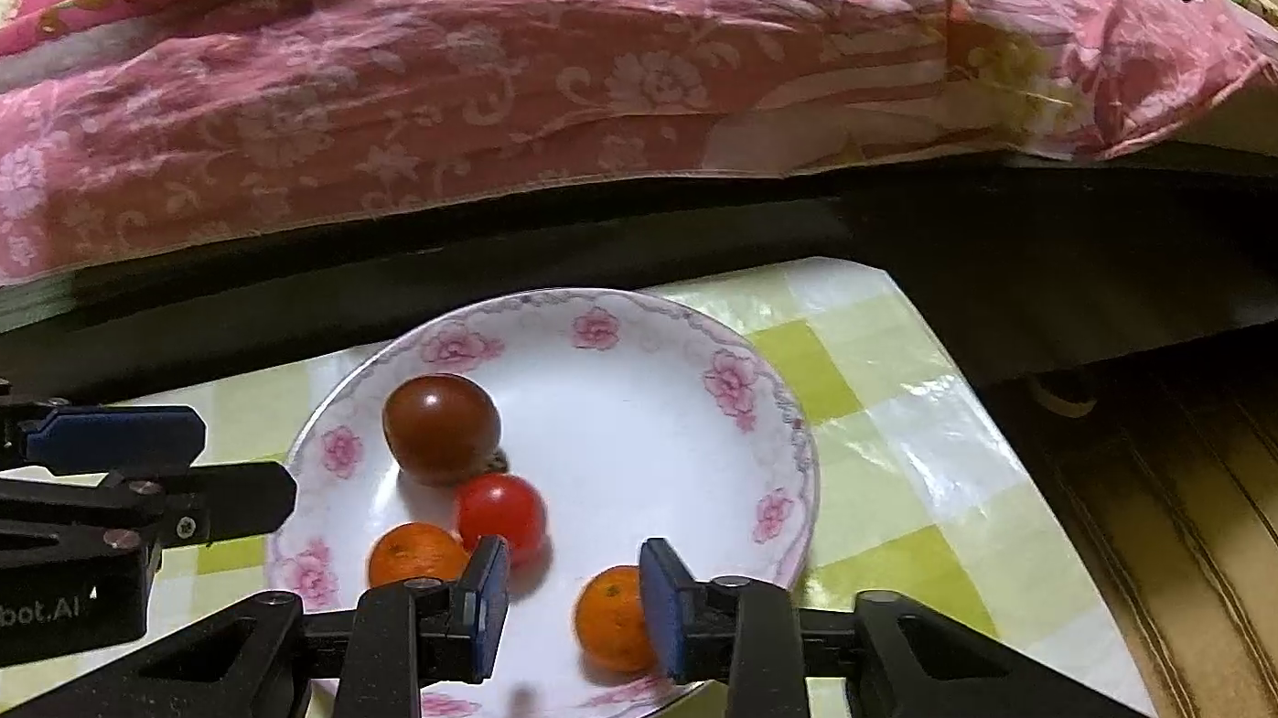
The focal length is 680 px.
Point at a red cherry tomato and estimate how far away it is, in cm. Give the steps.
Pixel: (492, 505)
Endpoints: (456, 520), (545, 520)
Apparent size = 545 - 456 = 89 px
Physical size ~ 2.9 cm
Depth = focal length * physical size / apparent size = 680 * 2.9 / 89 = 22.2 cm
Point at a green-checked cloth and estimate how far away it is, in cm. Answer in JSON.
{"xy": [929, 509], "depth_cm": 21.5}
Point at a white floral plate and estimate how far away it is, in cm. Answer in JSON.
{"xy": [645, 419], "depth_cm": 25.8}
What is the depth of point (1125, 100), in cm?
26.5
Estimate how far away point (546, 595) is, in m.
0.21
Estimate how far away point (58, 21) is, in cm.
24.6
